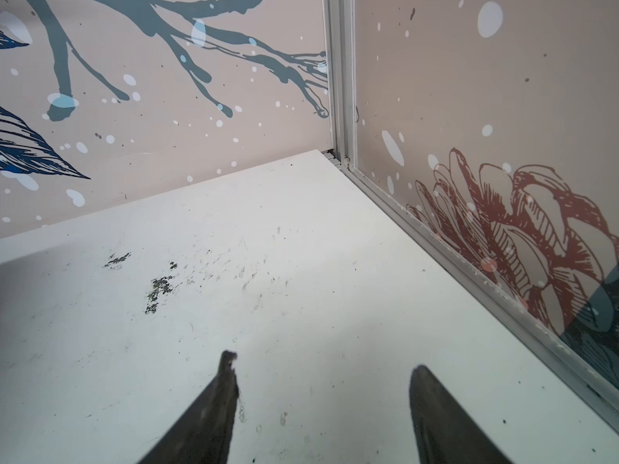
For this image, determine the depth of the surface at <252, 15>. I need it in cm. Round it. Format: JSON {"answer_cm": 39}
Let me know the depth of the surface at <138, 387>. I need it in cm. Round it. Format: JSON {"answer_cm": 22}
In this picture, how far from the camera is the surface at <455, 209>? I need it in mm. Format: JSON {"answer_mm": 316}
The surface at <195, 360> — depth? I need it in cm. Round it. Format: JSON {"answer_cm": 23}
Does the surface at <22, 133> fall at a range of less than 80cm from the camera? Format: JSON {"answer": true}
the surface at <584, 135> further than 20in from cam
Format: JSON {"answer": false}
